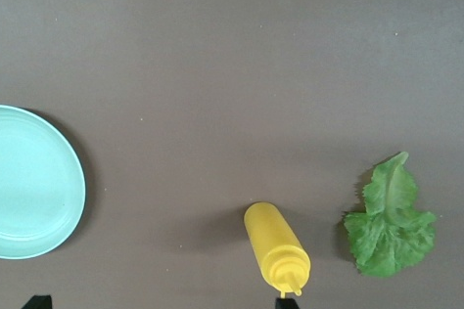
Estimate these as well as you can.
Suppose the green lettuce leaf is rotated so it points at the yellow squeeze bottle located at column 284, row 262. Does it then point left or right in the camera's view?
Left
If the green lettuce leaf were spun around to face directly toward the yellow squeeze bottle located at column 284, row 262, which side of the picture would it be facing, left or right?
Left
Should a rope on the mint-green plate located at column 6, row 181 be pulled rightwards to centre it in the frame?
Yes
